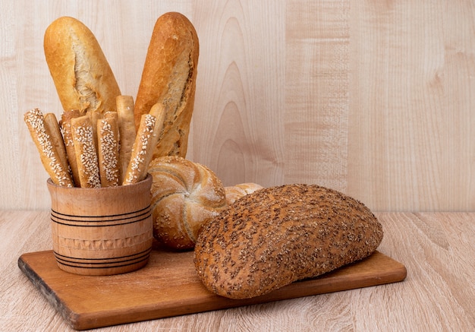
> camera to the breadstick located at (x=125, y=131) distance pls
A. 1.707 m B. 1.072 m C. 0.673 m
B
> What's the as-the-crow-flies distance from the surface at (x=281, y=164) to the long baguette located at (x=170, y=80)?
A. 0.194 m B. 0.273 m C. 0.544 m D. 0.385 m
B
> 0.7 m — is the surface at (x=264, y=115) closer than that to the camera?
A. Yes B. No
B
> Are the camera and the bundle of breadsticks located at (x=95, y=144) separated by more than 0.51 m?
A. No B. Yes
B
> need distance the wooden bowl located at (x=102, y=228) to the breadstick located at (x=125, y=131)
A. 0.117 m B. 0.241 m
A
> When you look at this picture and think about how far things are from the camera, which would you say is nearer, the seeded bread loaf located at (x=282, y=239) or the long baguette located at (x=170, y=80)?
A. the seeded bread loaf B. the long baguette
A
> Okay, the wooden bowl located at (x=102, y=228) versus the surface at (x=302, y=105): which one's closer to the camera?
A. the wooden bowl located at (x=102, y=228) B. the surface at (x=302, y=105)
A
